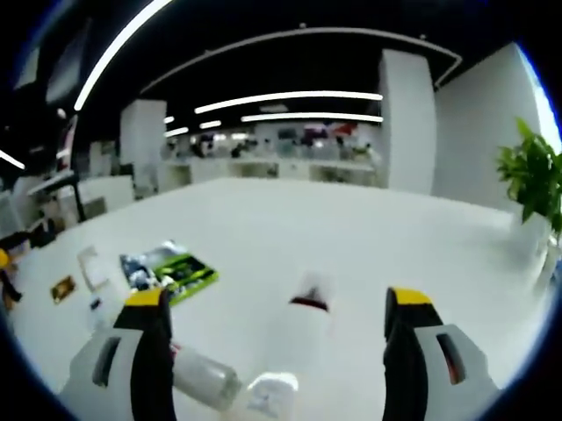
Straight-line distance, the spot at (x=407, y=132) to the spot at (x=286, y=269)?
1) 156 cm
2) 264 cm
2) 264 cm
Say the depth of the green sachet seen at (x=171, y=266).
1) 6 cm
2) 12 cm
3) 24 cm
4) 49 cm
3) 24 cm
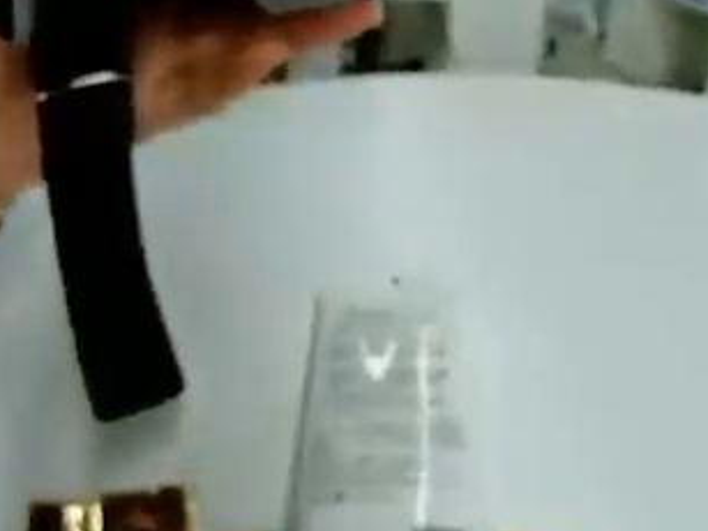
Straight-line distance, the spot at (x=123, y=47) to the spot at (x=257, y=520)?
1) 8 cm
2) 15 cm
2) 15 cm
Say the depth of the spot at (x=494, y=488).
1) 12 cm
2) 19 cm
3) 8 cm
1) 12 cm
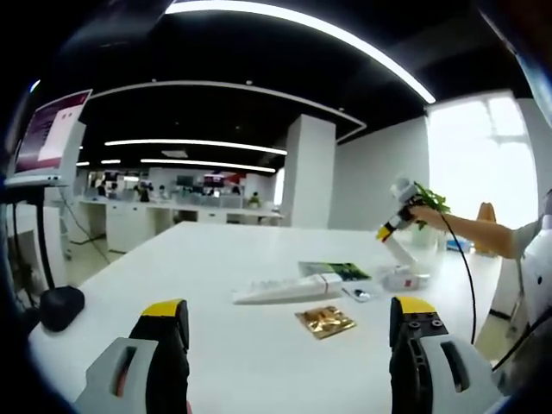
Straight-line distance, the white table seen at (x=216, y=250) to the gold sachet seen at (x=325, y=321)?
1) 40 cm
2) 69 cm
1) 40 cm
Say the depth of the plant seen at (x=431, y=200).
1) 58 cm
2) 82 cm
3) 40 cm
4) 117 cm
2) 82 cm
